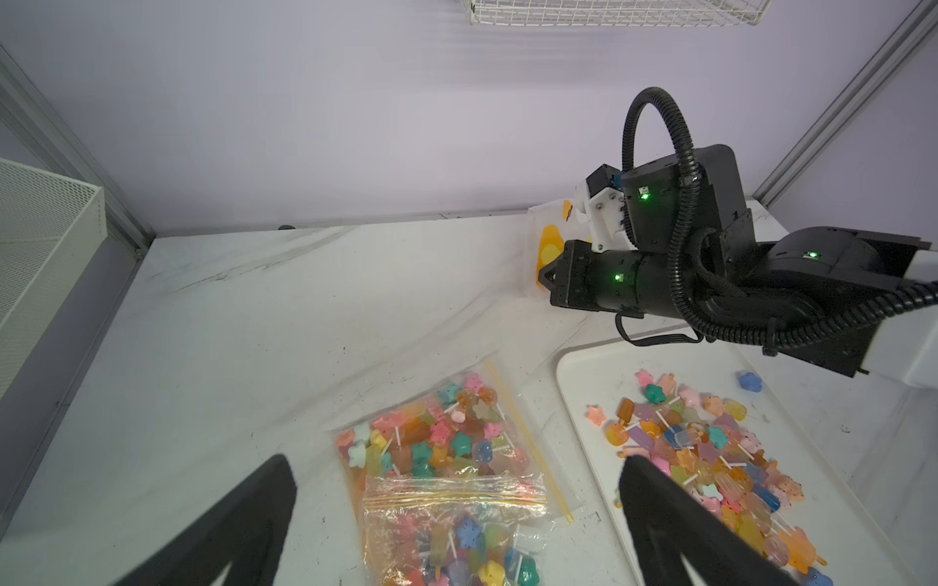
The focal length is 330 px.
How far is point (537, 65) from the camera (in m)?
0.445
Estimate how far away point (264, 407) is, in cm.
37.5
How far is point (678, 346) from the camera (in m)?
0.462
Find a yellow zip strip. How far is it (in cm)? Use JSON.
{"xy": [493, 371], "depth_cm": 42.0}
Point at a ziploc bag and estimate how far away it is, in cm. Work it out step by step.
Location: (457, 532)
Endpoints: (363, 530), (548, 530)
Span in the image = 548 − 363 = 185 px
True span ≈ 17.8 cm
Depth = focal length × true span / span in the image = 330 × 17.8 / 185 = 31.8 cm
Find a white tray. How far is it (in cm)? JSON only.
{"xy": [597, 371], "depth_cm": 43.0}
